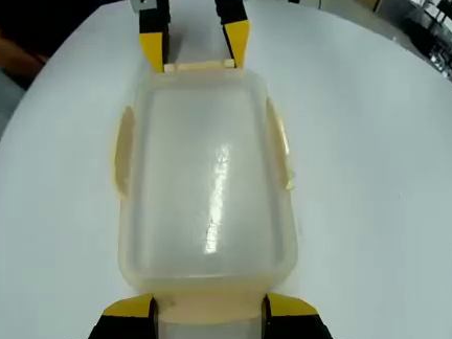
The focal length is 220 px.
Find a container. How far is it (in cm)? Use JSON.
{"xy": [204, 176], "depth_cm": 14.6}
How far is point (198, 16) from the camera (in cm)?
25.1
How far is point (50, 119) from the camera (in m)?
0.18
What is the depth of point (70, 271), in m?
0.13
